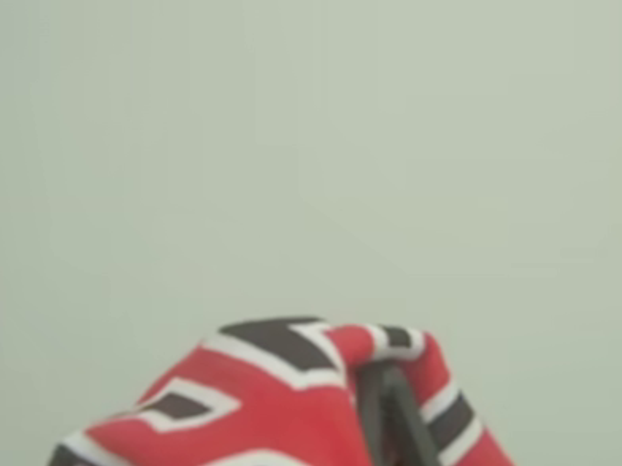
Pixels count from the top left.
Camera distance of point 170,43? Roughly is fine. Roughly 789 millimetres from the viewpoint.
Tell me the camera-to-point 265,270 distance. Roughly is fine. About 780 millimetres.
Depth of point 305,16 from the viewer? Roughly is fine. Approximately 771 millimetres.
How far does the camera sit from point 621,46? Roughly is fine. Roughly 734 millimetres from the viewpoint.
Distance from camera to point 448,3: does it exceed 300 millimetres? yep
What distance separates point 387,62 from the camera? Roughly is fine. 761 millimetres, roughly.
